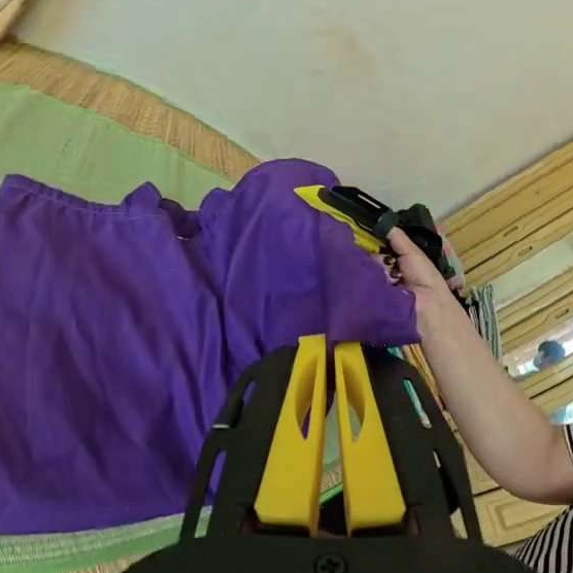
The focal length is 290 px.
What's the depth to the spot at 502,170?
1.42 meters
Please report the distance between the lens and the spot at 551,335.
1.14 meters
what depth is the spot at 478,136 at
1.20 meters
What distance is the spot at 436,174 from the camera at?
1.40 meters
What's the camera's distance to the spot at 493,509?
0.99 meters
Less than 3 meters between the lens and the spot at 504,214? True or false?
True
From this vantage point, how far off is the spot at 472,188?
1.52 meters
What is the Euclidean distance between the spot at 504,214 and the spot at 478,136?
0.52 meters
